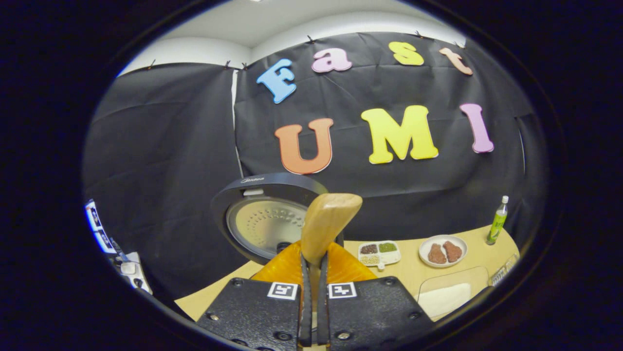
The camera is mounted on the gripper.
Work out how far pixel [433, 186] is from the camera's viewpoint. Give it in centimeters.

Looks like 59.3 centimeters.

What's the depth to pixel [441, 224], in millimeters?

The depth is 587 millimeters.

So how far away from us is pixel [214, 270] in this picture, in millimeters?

The depth is 651 millimeters.

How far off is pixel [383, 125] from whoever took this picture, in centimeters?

The camera is 65.6 centimeters from pixel [383, 125].

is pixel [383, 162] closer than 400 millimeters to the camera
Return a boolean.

false

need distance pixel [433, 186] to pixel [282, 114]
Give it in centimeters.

Roughly 89.8 centimeters in a straight line.

